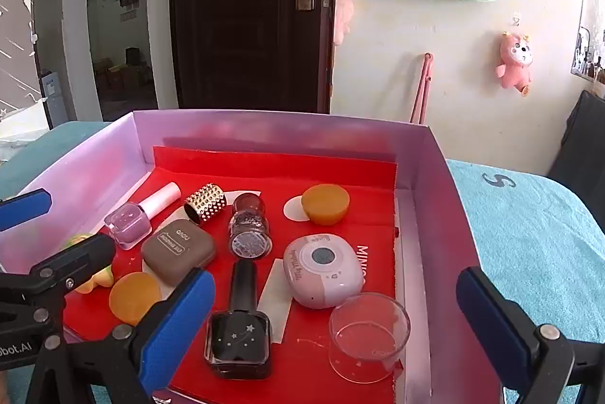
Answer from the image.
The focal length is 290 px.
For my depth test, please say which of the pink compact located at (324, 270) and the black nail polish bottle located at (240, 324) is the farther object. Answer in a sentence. When the pink compact located at (324, 270) and the black nail polish bottle located at (240, 324) are compared by camera distance, the farther is the pink compact.
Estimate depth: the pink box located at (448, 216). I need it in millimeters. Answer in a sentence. From the lens, the pink box located at (448, 216) is about 160 mm away.
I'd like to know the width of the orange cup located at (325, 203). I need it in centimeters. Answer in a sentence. In reality, the orange cup located at (325, 203) is 3.6 cm wide.
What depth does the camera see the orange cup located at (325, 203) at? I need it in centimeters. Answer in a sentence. The estimated depth of the orange cup located at (325, 203) from the camera is 22.2 cm.
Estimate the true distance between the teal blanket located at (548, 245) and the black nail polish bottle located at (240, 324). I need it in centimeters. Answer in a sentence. distance from the teal blanket located at (548, 245) to the black nail polish bottle located at (240, 324) is roughly 25.5 cm
